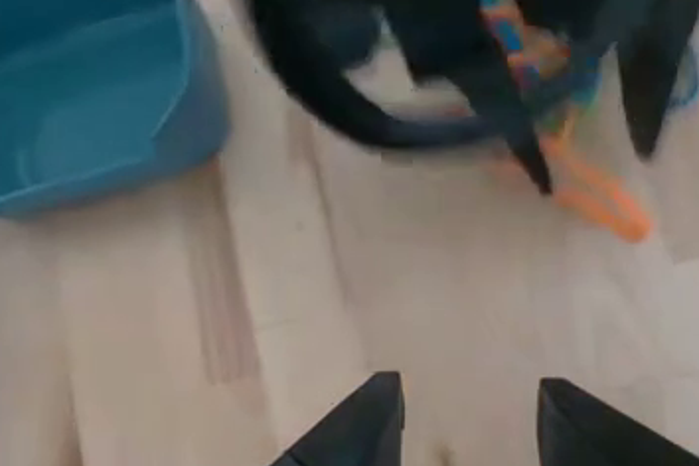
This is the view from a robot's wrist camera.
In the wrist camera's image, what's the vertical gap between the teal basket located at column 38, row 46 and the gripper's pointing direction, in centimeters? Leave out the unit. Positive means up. 5.9
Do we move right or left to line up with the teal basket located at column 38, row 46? left
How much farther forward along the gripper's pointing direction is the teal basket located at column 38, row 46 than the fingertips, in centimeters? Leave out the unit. 24.6
